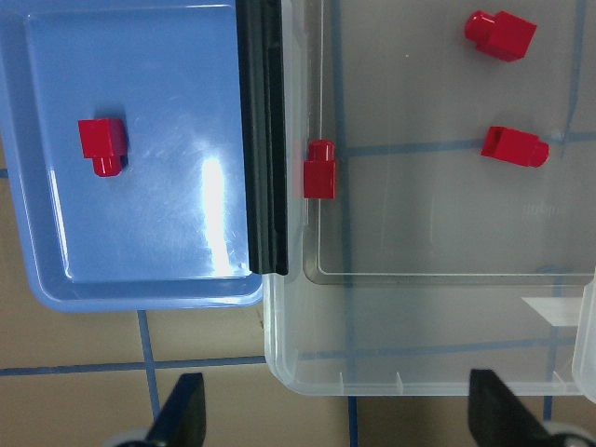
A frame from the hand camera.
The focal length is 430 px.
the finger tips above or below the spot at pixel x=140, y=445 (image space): above
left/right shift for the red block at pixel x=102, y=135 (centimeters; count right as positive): -21
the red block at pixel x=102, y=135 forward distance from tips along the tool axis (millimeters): 279
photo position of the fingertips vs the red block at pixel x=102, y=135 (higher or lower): lower
